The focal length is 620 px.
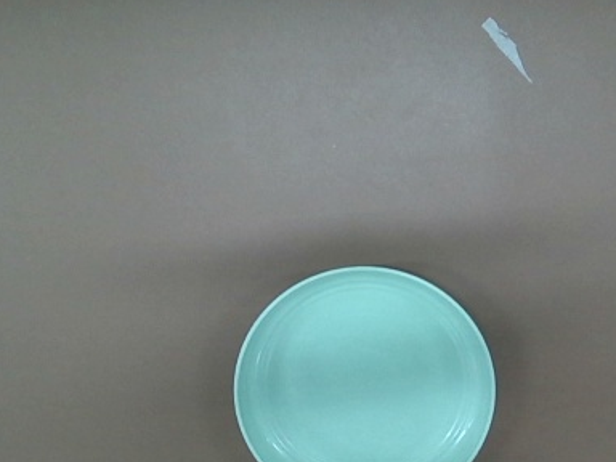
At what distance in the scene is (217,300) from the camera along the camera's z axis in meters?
0.494

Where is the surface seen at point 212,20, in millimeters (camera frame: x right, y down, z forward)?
(-67, -151, 475)

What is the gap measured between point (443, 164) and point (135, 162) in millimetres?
231

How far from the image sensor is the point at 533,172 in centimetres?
45.8

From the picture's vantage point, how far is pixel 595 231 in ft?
1.495

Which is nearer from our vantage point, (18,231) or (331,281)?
(331,281)

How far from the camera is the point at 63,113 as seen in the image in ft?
1.619

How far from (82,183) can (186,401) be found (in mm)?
187

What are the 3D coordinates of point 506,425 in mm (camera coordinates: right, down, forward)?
(160, 157, 477)

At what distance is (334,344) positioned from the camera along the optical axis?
0.482 metres

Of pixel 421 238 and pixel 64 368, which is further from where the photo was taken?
pixel 64 368

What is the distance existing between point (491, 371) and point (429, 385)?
0.175ft

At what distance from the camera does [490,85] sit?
0.456 metres

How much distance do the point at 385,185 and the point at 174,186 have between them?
0.524 ft

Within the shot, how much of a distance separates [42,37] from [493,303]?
38.8cm

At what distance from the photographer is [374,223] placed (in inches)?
18.70

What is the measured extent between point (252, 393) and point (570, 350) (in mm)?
252

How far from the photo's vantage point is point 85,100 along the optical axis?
0.490 metres

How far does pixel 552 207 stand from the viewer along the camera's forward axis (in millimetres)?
458

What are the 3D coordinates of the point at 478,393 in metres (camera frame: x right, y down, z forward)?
(0.132, 0.126, 0.462)

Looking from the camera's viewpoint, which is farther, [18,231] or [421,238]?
[18,231]
